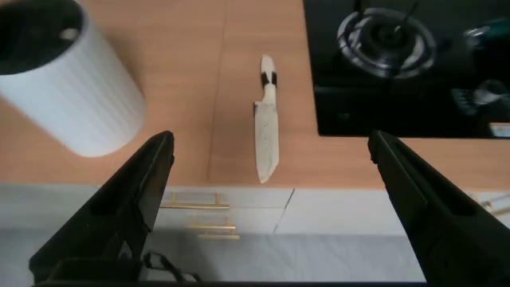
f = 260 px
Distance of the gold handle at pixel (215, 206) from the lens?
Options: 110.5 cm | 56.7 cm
56.7 cm
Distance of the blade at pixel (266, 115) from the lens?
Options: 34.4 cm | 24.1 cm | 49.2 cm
49.2 cm
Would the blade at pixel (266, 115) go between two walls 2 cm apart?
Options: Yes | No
No
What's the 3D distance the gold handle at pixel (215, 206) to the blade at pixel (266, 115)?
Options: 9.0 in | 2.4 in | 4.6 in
9.0 in
